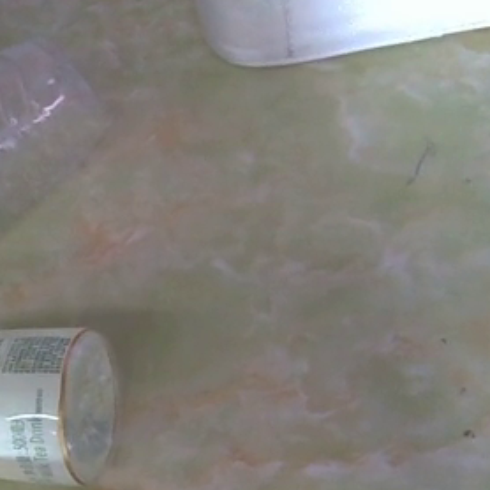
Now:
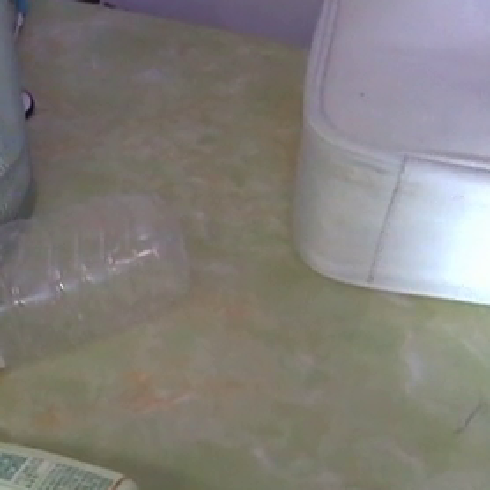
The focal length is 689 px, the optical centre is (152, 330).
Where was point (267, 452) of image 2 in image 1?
[227, 261]
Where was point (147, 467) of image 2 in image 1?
[118, 312]
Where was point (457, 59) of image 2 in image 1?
out of view
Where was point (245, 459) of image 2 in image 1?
[208, 274]
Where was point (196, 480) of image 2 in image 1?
[167, 308]
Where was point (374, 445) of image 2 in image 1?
[329, 221]
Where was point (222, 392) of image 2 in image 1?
[172, 217]
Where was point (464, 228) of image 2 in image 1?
out of view
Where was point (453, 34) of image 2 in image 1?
out of view
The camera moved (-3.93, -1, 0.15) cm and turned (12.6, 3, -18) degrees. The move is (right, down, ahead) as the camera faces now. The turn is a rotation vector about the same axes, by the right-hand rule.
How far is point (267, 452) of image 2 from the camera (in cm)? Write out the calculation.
Same point in image 1: (227, 261)
Lens distortion: small
With the camera's turn undone = (227, 261) rotated by (-12.6, -3, 18) degrees = (185, 432)
Disparity in x = 185 - 267 = -82 px
Pixels from centre = 185 - 152 = 33 px
Depth = (focal length * move right - pixels from centre * move ahead) / disparity = (689 * (-3.93) - 33 * 0.15) / (-82) = (-2707.77 - 4.95) / (-82) = -2712.72 / (-82) = 33.1 cm
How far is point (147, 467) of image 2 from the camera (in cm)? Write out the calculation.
Same point in image 1: (118, 312)
Lens distortion: small
With the camera's turn undone = (118, 312) rotated by (-12.6, -3, 18) degrees = (65, 447)
Disparity in x = 65 - 147 = -82 px
Pixels from centre = 65 - 152 = -87 px
Depth = (focal length * move right - pixels from centre * move ahead) / disparity = (689 * (-3.93) - (-87) * 0.15) / (-82) = (-2707.77 - (-13.05)) / (-82) = -2694.72 / (-82) = 32.9 cm
